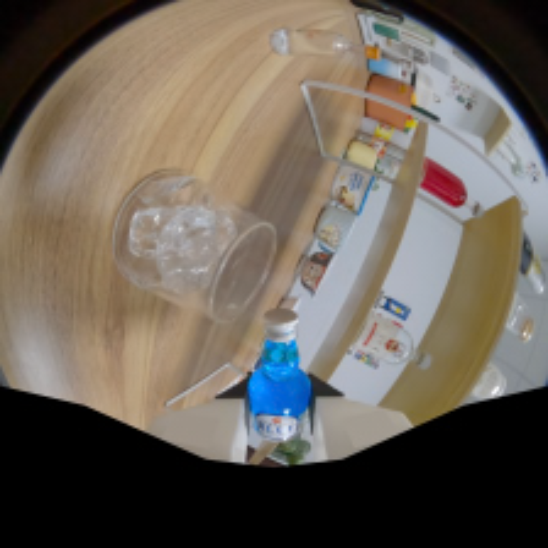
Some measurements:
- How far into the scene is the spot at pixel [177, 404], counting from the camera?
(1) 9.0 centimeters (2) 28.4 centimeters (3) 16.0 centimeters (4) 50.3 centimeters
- 2
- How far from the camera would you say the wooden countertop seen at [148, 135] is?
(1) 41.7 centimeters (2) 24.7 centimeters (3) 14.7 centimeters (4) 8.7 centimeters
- 4
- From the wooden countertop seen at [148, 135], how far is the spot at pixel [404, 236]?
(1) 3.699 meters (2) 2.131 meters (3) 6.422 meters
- 2
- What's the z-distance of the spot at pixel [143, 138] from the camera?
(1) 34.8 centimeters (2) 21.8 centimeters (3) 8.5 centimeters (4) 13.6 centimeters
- 3
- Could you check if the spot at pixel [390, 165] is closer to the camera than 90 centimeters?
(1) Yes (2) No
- 2
